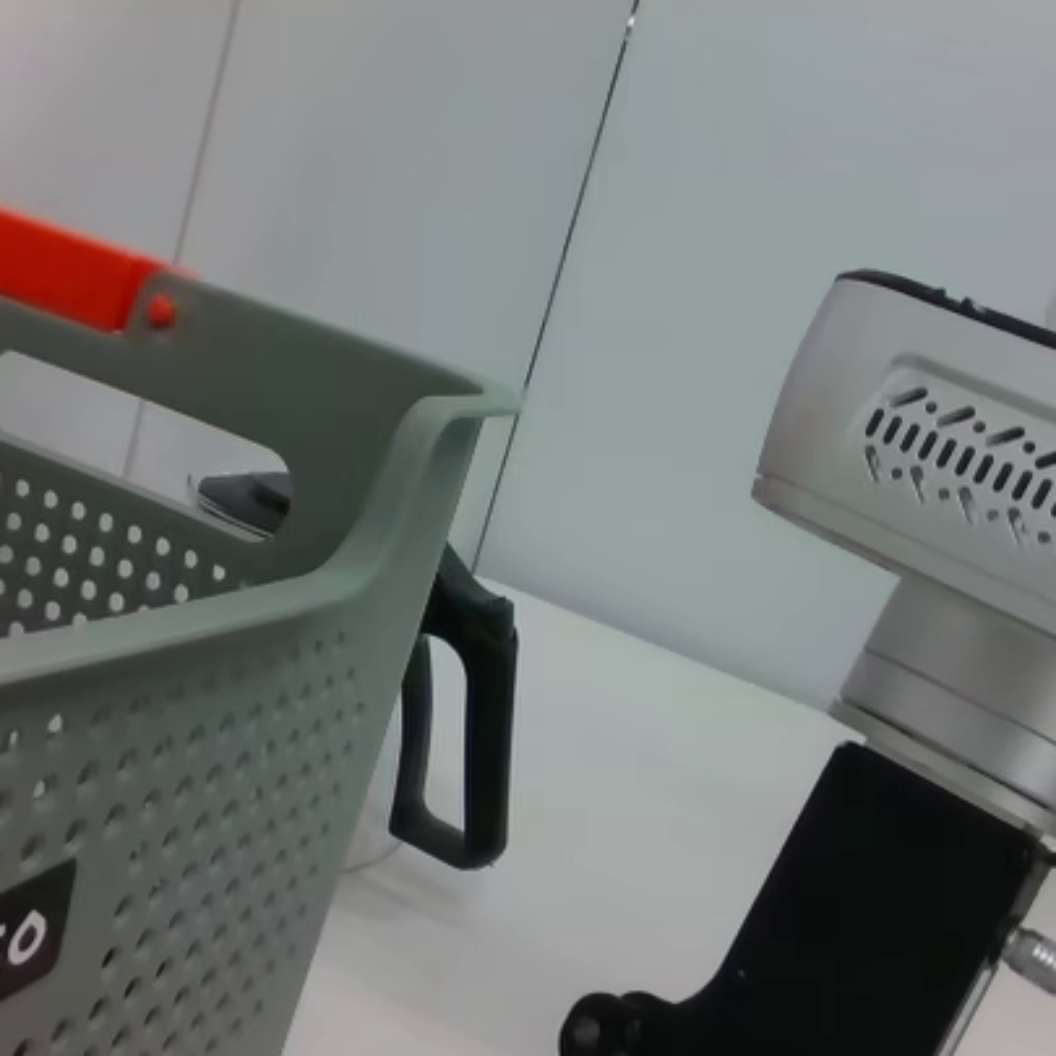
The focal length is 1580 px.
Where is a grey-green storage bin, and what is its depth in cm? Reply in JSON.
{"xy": [24, 736], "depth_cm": 23.8}
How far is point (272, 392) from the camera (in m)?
0.418
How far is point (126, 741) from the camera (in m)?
0.264
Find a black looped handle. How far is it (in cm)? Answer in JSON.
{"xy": [465, 616], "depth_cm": 50.8}
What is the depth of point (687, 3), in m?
0.919
